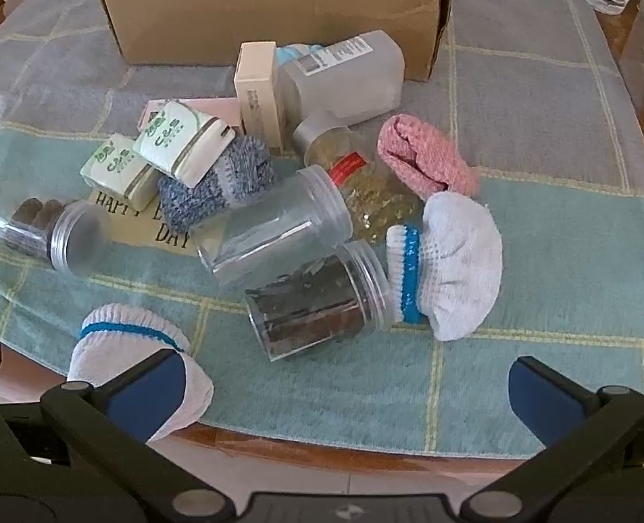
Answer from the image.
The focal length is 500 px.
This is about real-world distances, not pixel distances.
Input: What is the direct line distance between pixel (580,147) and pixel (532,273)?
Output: Just about 131 mm.
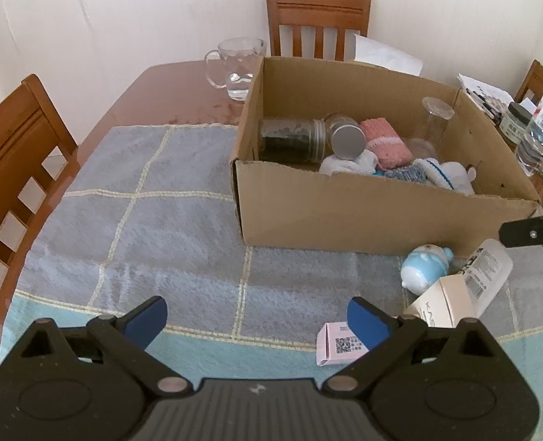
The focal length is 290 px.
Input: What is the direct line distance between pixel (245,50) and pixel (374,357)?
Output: Just about 434 mm.
